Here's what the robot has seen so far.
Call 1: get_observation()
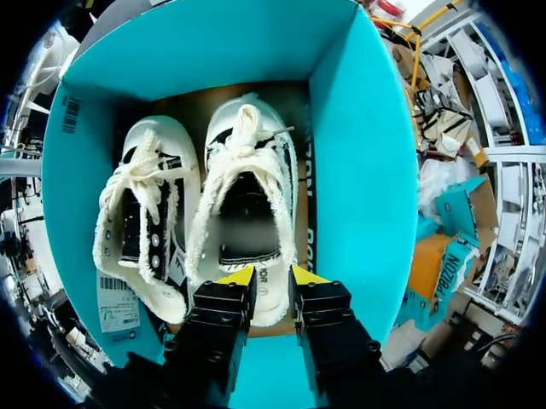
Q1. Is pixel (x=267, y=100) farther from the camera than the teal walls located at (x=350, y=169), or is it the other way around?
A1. pixel (x=267, y=100)

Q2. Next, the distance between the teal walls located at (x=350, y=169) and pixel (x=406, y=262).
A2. ~3.3 inches

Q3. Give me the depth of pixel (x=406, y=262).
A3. ~3.2 inches

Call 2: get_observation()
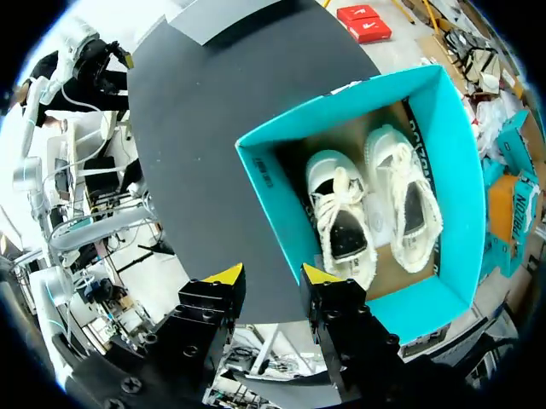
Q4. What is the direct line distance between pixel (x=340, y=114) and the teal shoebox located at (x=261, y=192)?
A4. ~6.4 inches

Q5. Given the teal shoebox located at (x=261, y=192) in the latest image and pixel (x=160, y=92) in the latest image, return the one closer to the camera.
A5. the teal shoebox located at (x=261, y=192) in the latest image

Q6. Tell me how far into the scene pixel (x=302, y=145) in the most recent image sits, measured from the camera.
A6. ~12.1 inches

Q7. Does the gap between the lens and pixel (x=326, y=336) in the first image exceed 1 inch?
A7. yep

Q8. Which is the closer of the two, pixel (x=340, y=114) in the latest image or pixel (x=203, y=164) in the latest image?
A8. pixel (x=340, y=114) in the latest image

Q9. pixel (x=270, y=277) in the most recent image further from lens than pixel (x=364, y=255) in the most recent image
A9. yep

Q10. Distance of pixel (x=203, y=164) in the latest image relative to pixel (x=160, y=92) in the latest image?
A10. ~11.8 inches

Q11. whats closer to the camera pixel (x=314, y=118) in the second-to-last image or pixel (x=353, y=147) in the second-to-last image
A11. pixel (x=353, y=147) in the second-to-last image

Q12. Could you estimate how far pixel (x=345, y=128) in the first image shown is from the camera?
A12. ~5.2 inches

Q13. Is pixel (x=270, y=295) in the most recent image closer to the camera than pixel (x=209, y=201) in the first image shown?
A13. nope

